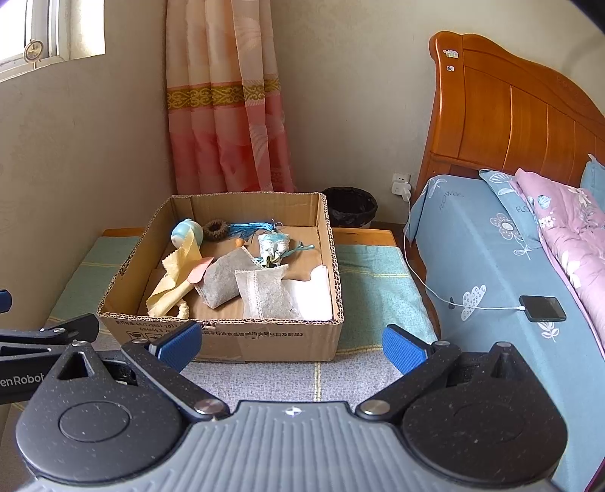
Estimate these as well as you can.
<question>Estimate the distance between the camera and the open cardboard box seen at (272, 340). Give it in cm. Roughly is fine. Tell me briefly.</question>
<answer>Looks like 26 cm.</answer>
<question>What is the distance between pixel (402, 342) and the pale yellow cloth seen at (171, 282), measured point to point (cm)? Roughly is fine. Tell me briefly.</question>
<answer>30 cm</answer>
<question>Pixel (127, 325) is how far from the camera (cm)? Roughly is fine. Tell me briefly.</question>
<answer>24 cm or so.</answer>
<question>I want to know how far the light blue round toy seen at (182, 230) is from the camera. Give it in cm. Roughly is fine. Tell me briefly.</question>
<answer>Close to 37 cm.</answer>
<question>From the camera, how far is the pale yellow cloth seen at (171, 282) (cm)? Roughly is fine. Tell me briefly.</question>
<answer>Approximately 33 cm.</answer>
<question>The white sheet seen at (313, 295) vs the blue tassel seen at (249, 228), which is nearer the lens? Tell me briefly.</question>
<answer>The white sheet, I think.</answer>
